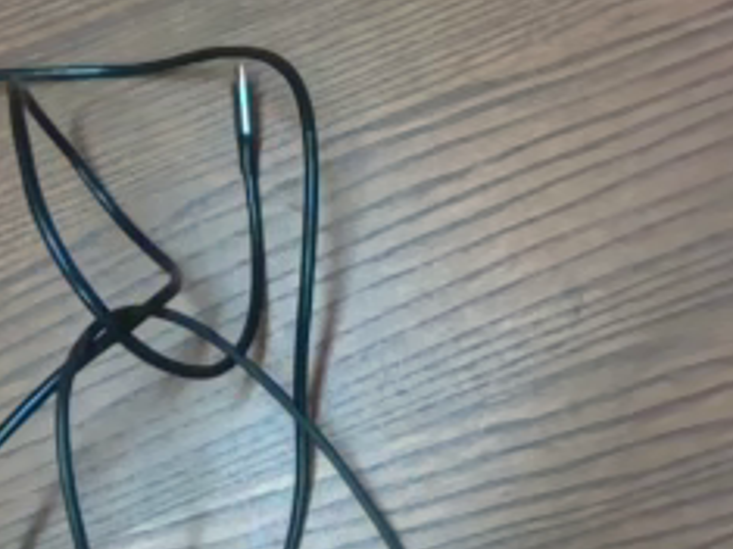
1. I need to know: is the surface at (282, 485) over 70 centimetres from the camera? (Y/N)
N.
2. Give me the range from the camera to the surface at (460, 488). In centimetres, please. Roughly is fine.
39 centimetres.
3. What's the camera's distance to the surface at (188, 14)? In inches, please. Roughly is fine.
17 inches.
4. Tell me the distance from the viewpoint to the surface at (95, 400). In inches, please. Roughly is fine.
16 inches.
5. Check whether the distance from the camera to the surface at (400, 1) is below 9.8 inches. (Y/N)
N.
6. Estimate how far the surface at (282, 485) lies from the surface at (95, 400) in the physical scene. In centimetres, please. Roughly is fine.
8 centimetres.
